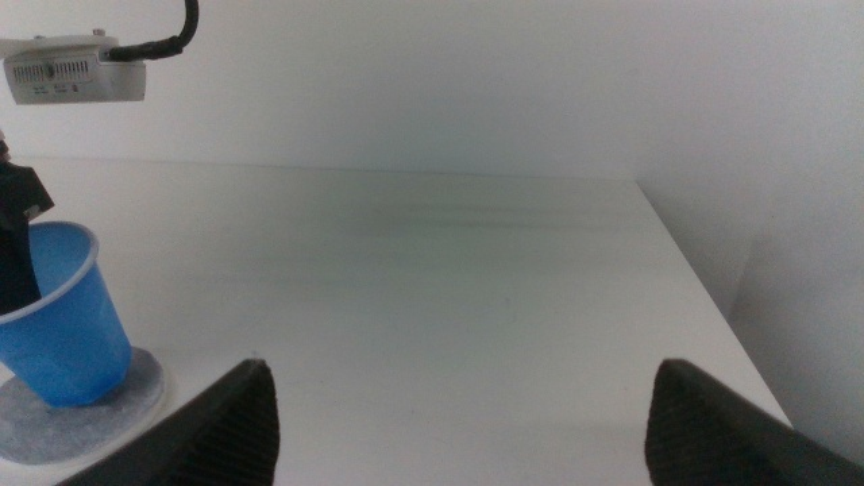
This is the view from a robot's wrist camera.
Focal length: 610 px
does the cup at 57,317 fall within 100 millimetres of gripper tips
no
